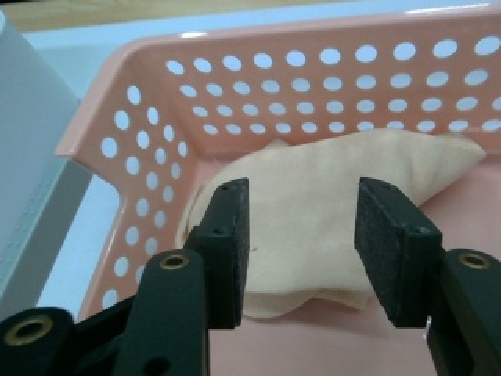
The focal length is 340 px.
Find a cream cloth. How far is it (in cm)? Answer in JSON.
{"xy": [306, 265], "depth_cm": 13.6}
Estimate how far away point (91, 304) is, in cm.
14.1
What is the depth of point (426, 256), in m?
0.073
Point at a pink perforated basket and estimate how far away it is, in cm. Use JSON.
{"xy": [490, 72], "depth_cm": 13.9}
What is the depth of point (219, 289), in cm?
7.6
